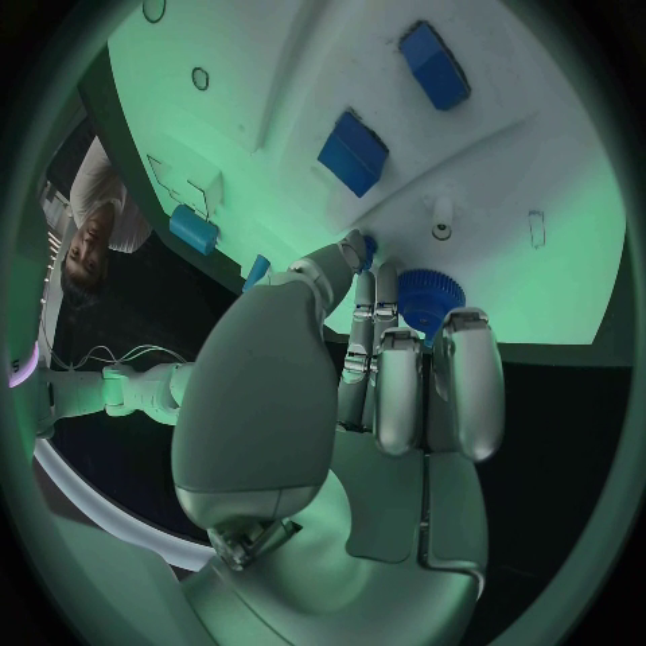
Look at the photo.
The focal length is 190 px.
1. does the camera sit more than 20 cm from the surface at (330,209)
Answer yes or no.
no
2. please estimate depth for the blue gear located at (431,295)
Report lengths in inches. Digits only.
4.4
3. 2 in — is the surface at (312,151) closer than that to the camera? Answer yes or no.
no
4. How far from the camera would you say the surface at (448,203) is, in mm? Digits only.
67
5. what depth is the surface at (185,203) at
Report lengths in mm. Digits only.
156
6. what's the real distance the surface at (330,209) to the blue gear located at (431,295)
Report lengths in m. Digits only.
0.080
